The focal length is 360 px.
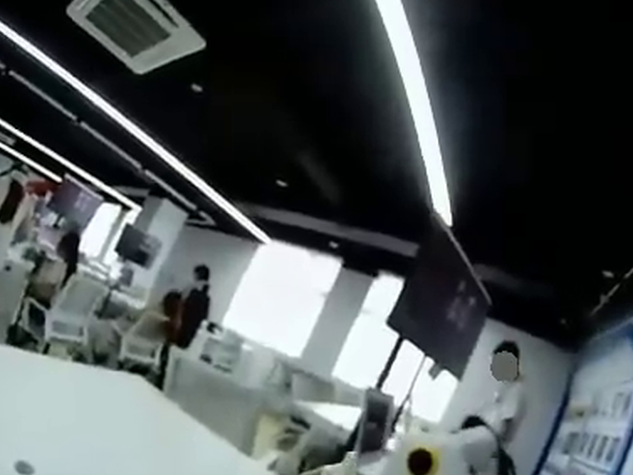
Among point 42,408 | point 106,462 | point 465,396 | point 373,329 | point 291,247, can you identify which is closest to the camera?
point 106,462

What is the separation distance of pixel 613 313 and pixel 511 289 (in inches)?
52.87

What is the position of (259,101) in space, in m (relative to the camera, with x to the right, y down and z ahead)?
(-0.495, -1.217, 2.950)

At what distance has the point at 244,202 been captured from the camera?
5.380 metres

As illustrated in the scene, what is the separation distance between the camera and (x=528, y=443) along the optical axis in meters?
3.272

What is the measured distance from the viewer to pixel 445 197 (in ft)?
8.163

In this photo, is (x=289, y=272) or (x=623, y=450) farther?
(x=289, y=272)

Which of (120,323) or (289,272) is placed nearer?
(120,323)

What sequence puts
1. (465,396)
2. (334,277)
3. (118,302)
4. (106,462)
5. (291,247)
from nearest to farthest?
1. (106,462)
2. (118,302)
3. (465,396)
4. (334,277)
5. (291,247)

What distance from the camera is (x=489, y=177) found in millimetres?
2665

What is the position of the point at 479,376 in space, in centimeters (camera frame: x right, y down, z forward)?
(219.5, 177.4, 412.9)

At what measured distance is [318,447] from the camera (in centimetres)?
200.8

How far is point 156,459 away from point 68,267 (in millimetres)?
2348

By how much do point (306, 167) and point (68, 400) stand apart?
3378 mm

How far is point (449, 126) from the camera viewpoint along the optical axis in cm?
240.3

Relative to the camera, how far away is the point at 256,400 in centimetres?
108.6

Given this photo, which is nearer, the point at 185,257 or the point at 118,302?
the point at 118,302

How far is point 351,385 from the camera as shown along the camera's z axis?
4619mm

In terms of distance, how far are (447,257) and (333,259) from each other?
483.1 centimetres

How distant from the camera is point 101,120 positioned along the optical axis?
4.146m

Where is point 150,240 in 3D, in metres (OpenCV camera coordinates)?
(-1.812, -0.043, 3.620)

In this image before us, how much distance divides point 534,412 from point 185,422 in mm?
4361

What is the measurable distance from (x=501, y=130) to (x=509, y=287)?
7.869ft
